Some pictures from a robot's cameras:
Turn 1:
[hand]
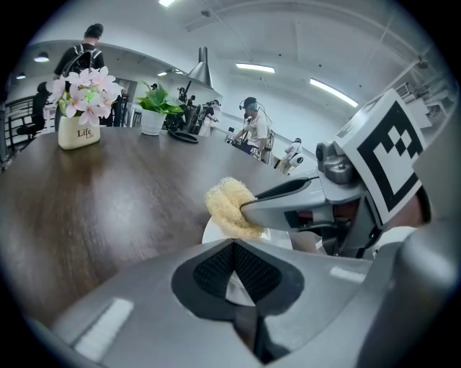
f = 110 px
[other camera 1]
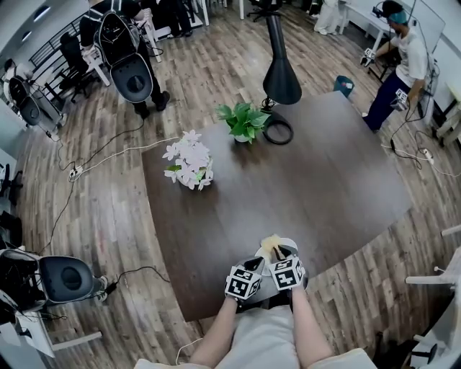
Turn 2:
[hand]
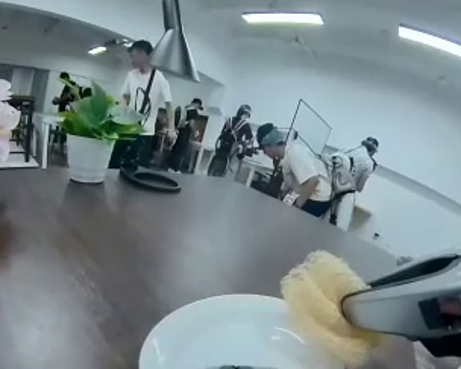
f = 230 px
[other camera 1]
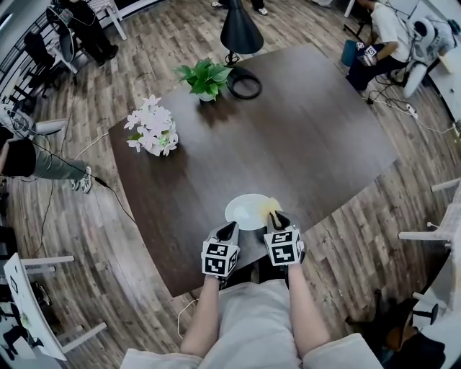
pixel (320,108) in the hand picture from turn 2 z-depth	387.8 cm
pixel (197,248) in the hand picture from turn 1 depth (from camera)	6.3 cm
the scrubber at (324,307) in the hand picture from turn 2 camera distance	14.1 cm
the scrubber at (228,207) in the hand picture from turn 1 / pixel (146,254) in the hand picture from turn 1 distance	9.9 cm
